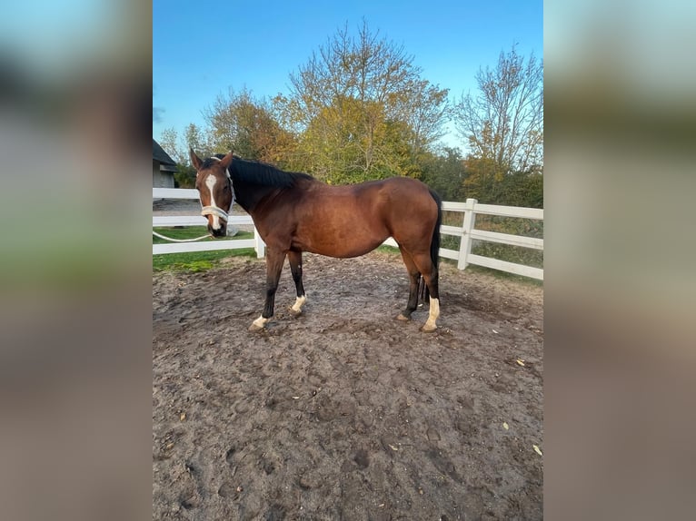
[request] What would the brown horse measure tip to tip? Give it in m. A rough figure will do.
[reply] 2.5
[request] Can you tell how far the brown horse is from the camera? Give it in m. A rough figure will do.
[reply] 3.6
